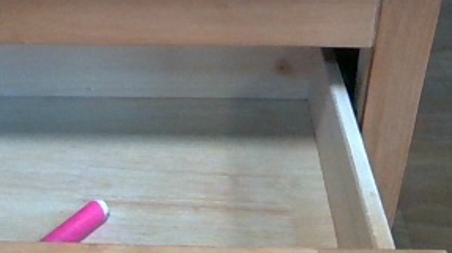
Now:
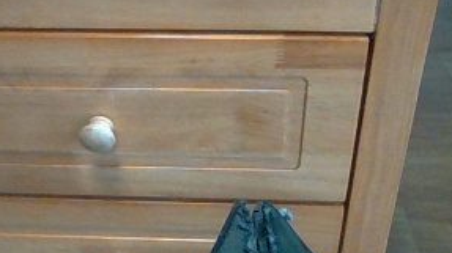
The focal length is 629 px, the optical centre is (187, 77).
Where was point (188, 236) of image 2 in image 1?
hidden
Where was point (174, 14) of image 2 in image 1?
[167, 30]
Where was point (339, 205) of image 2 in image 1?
hidden
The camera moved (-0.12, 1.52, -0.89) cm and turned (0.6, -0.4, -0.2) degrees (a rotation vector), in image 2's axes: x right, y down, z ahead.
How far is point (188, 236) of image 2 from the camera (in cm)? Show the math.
Same point in image 1: hidden, so can't triangulate
Depth ≈ 51.8 cm
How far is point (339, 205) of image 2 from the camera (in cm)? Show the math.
Same point in image 1: hidden, so can't triangulate
Depth ≈ 49.2 cm
